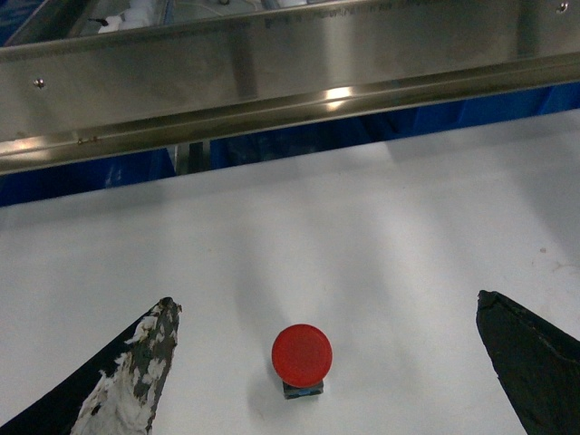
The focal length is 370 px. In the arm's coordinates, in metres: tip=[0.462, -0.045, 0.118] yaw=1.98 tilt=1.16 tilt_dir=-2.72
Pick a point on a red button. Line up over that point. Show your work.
Red button: pixel (301, 349)
Spot straight below the gripper: (327, 417)
Gap right in the image ≈ -0.015 m
Gap up in the image ≈ 0.029 m
Image right, in the arm's axes = (cos(yaw), sin(yaw)) = (cos(1.98), sin(1.98)) = (-0.398, 0.917)
Image up, in the arm's axes = (-sin(yaw), cos(yaw)) = (-0.917, -0.398)
Move = gap right × image right + gap up × image up = -0.015 × (-0.398, 0.917) + 0.029 × (-0.917, -0.398) = (-0.021, -0.025) m
Target = tip + move = (0.462, -0.045) + (-0.021, -0.025) = (0.441, -0.070) m
Length of the move = √((-0.021)² + (-0.025)²) = 0.033 m
Lined up to begin with (within 0.02 m)? 0.033 ≥ 0.02, so no
